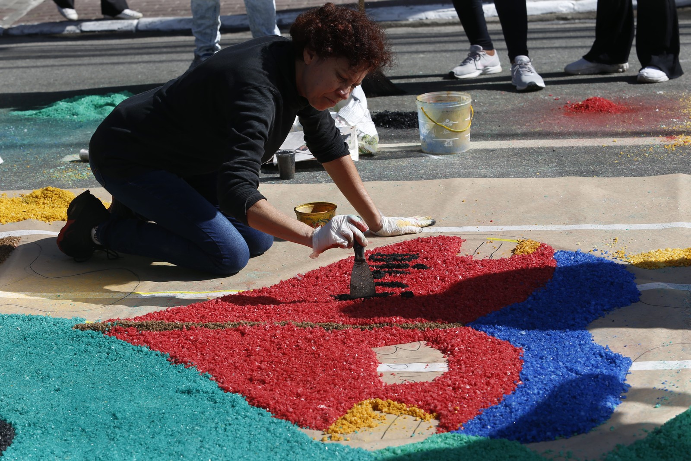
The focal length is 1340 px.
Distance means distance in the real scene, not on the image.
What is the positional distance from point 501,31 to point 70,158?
8415 mm

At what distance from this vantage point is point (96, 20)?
19406 mm

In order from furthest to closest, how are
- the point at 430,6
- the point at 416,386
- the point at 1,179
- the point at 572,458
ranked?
the point at 430,6
the point at 1,179
the point at 416,386
the point at 572,458

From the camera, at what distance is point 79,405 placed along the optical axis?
12.9 ft

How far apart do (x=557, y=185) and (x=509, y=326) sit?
8.95 ft

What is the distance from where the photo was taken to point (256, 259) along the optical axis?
6187 mm

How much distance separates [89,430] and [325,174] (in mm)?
4709

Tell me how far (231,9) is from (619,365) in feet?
55.0

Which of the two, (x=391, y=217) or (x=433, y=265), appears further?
(x=391, y=217)

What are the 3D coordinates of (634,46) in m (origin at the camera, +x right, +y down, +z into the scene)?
(3.08, -1.96, 14.32)

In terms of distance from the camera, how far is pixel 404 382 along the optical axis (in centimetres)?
412

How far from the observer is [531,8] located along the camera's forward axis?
17531 mm

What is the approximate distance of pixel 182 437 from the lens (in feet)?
11.8

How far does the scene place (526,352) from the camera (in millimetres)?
4258

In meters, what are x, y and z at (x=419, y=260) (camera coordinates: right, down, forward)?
(0.32, 0.13, 5.78)

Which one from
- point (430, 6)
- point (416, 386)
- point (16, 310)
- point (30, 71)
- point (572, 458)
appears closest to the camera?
point (572, 458)

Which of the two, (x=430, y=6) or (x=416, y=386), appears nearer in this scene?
(x=416, y=386)

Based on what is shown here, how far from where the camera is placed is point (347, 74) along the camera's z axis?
4.55 metres

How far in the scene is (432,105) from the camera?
28.1 ft

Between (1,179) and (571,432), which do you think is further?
(1,179)

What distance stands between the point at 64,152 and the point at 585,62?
502 centimetres

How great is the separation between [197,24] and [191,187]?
6127 mm

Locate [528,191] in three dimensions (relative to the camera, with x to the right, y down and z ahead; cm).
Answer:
(97, -21, 710)
